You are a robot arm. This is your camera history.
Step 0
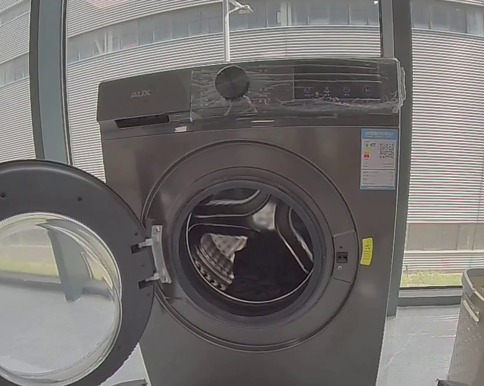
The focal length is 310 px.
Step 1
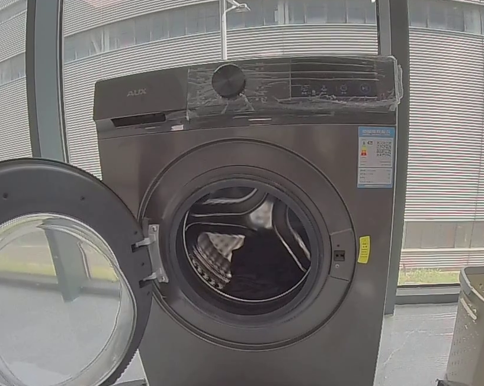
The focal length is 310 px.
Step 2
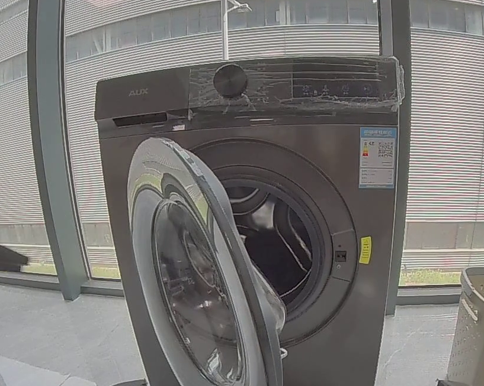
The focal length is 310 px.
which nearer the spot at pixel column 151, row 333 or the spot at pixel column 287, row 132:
spot at pixel column 287, row 132
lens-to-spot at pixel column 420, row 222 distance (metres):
1.087
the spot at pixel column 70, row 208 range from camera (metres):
1.440
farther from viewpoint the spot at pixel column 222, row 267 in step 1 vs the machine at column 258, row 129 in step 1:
spot at pixel column 222, row 267 in step 1
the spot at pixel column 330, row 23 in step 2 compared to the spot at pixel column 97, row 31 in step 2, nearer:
spot at pixel column 330, row 23 in step 2
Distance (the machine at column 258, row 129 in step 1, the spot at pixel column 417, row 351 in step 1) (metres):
0.891
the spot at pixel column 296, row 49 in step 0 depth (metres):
1.134
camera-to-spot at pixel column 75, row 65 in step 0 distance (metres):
1.348
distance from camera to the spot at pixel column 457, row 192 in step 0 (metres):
1.032
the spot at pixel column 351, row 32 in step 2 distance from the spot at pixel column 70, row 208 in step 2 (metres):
1.468
